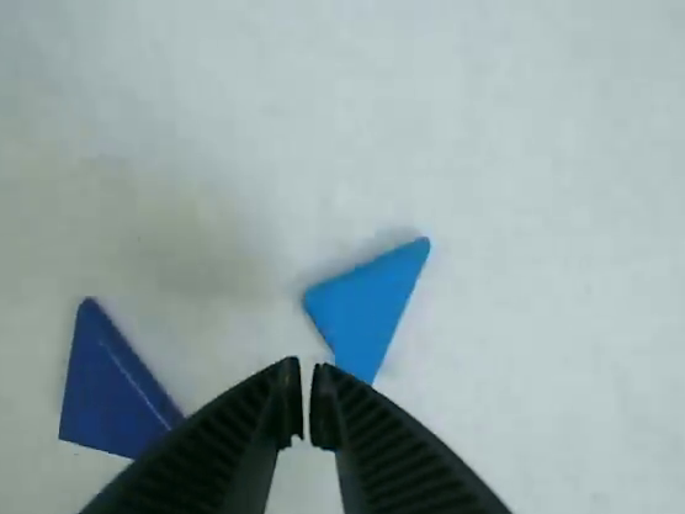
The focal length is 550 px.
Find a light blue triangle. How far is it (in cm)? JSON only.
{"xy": [366, 302], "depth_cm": 13.8}
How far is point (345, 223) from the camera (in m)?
0.133
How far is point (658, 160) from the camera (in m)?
0.122
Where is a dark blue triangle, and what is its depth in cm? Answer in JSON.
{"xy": [106, 387], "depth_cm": 15.1}
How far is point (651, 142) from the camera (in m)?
0.120
